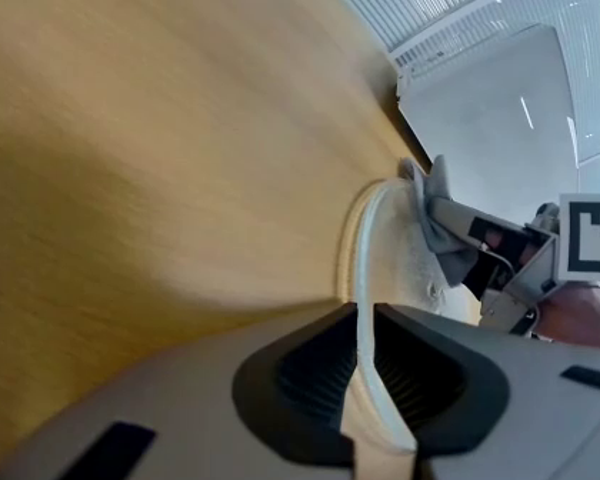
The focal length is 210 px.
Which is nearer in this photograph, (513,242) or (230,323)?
(230,323)

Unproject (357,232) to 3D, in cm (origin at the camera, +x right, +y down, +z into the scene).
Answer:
(3.9, -0.5, 14.4)

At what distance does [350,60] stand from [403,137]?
140 mm

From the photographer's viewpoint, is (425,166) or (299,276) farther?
(425,166)

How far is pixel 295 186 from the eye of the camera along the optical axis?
0.121 metres

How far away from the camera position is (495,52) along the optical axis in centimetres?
12.2

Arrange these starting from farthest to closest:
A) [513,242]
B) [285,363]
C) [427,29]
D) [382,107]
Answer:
[427,29], [382,107], [513,242], [285,363]

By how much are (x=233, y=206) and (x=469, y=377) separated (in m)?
0.105

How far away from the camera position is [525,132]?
17.0 centimetres

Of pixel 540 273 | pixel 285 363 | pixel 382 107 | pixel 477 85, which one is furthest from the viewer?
pixel 382 107

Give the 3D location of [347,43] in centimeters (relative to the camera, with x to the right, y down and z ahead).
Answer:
(5.7, -30.6, 24.9)

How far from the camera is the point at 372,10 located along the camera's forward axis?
0.434 m

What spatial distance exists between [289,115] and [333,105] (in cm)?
6.6

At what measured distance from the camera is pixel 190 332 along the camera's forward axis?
7.5 cm

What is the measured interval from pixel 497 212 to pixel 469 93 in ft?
0.791

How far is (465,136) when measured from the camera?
8.72 inches

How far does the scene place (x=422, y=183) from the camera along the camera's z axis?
20.6cm

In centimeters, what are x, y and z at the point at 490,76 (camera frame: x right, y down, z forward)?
(22.2, -19.7, 14.5)

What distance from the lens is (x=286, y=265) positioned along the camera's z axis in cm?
10.7

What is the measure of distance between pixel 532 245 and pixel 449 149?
208mm

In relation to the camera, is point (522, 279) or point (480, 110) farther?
point (480, 110)

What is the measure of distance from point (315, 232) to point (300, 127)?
7.2 centimetres

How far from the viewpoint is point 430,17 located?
0.388 metres
